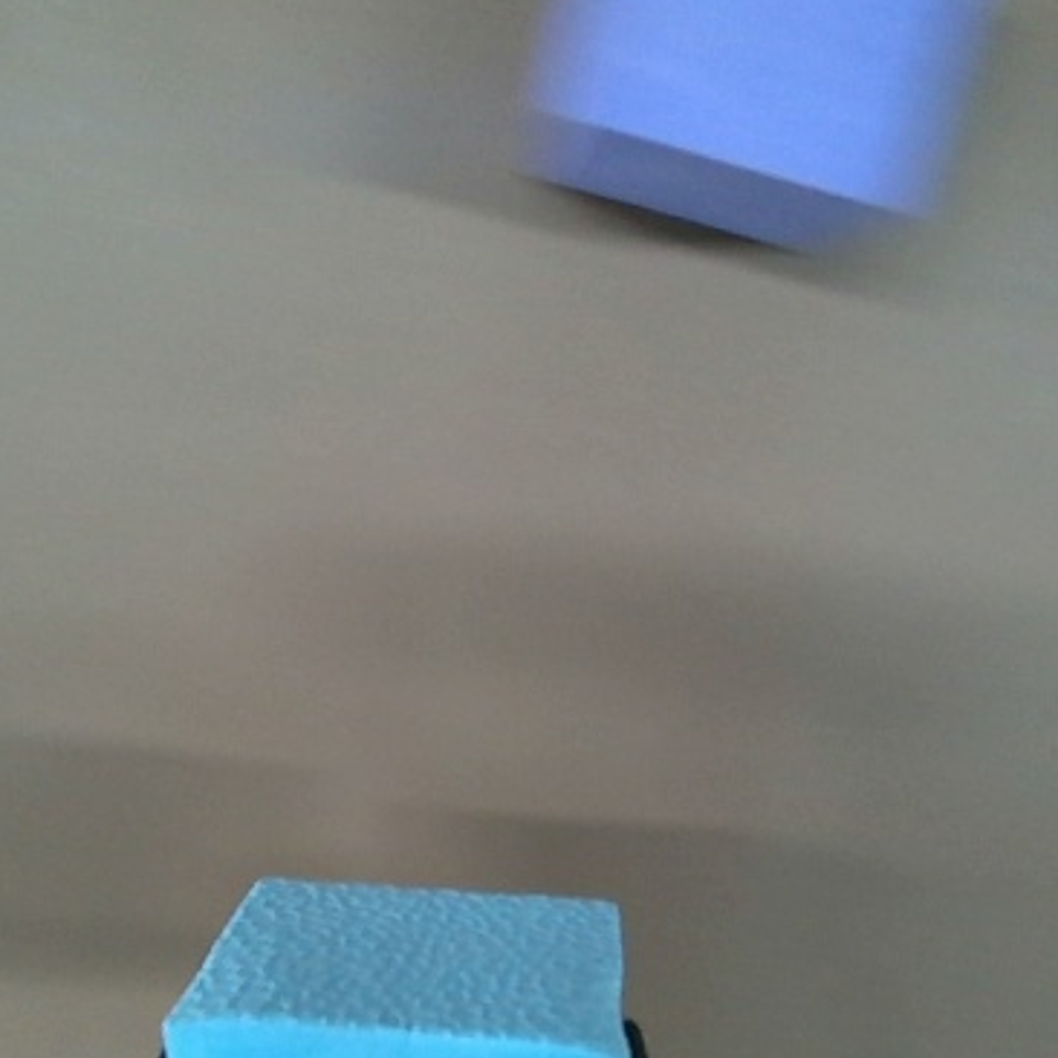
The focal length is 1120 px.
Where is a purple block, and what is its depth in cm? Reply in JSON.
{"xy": [761, 105], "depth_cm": 19.0}
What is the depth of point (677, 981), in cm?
29.7
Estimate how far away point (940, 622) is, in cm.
27.6
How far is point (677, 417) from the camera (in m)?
0.26
